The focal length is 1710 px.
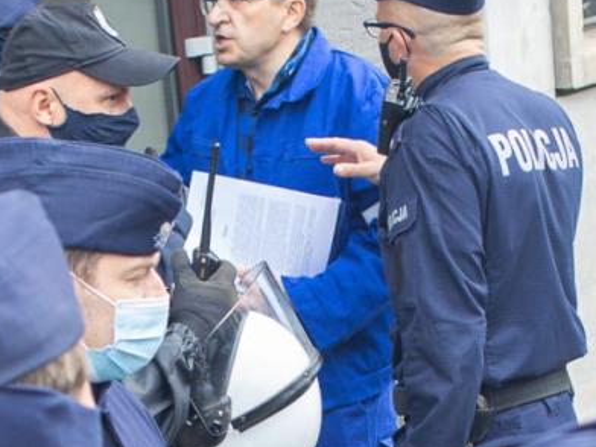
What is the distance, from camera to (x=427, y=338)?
3.80m

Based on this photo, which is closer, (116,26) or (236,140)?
(236,140)

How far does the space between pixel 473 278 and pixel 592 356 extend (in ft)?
9.76

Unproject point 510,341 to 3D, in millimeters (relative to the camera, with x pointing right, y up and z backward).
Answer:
(488, -272, -3960)

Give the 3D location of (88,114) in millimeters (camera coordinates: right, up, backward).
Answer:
(-484, 252, -3946)

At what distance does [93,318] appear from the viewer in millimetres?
2534

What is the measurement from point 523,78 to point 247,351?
3021 mm

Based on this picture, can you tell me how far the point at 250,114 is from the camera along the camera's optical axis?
460cm

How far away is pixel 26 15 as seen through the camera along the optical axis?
4041mm

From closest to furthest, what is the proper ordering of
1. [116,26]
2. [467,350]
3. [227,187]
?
[467,350]
[227,187]
[116,26]

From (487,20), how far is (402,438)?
2373 mm

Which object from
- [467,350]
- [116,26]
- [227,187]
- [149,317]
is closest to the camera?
[149,317]

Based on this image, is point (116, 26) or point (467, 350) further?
point (116, 26)

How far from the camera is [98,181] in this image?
253 centimetres

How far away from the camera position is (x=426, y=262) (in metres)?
3.82

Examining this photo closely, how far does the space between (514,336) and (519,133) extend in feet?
1.54

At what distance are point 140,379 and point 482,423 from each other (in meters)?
1.16

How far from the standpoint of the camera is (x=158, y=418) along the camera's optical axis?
3.13m

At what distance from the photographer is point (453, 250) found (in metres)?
3.82

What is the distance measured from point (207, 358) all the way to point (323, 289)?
1037mm

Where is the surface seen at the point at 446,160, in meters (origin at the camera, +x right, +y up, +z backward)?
(0.33, 0.14, -3.86)

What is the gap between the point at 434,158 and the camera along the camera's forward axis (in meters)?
3.87
